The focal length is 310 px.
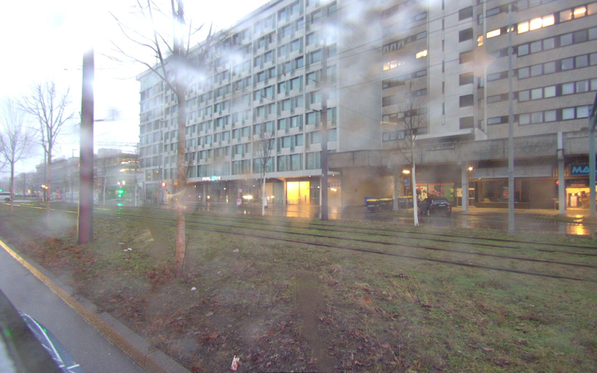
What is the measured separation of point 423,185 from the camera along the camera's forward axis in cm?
3922

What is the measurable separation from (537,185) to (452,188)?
7905mm

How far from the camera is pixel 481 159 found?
28.9 m

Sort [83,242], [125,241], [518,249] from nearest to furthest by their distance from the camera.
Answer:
[518,249] < [83,242] < [125,241]

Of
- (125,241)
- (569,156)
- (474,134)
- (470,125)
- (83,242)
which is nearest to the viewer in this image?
(83,242)

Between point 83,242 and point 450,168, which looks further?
point 450,168

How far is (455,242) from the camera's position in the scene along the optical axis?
28.8ft

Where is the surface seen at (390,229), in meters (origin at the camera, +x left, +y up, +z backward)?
(-3.79, -1.70, -12.21)

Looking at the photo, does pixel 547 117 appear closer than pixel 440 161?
No

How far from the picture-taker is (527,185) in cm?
4254

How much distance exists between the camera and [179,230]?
11964mm

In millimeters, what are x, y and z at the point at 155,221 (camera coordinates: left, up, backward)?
(7154, -1798, -16087)

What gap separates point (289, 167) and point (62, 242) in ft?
127

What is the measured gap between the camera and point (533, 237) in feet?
32.8

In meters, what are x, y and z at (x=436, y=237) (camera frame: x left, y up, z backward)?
(-4.55, -1.61, -9.90)

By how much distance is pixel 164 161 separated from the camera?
73.2 meters

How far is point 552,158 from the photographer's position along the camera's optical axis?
3103 centimetres

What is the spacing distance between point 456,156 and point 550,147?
7067 mm

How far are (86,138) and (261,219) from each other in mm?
9883

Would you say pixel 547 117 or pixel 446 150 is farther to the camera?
pixel 547 117

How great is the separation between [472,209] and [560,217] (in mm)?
9227

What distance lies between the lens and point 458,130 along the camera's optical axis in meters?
39.8

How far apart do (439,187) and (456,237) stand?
30.7 metres
